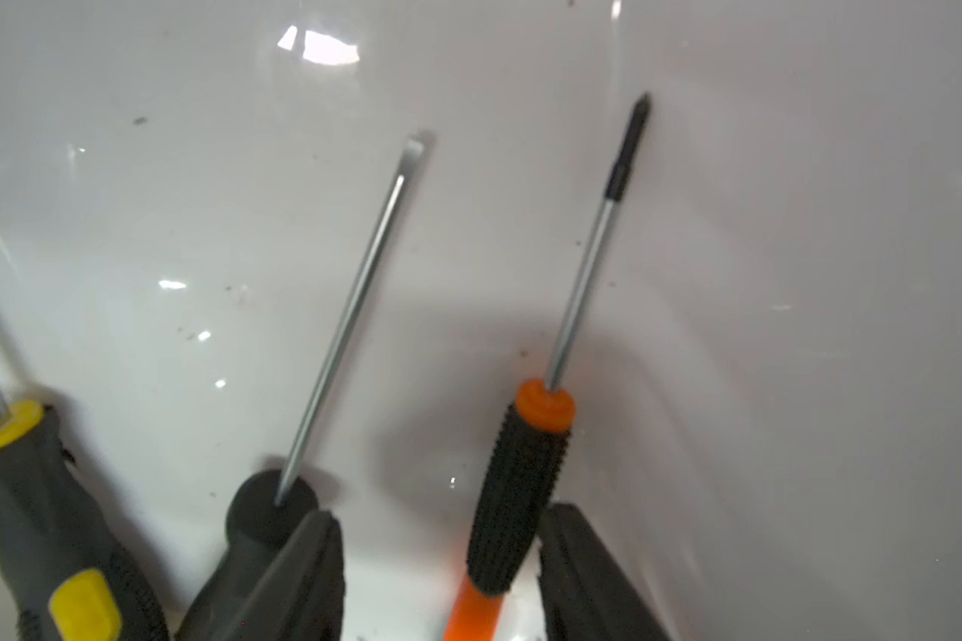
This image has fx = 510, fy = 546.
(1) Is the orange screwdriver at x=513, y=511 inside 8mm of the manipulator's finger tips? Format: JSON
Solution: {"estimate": false}
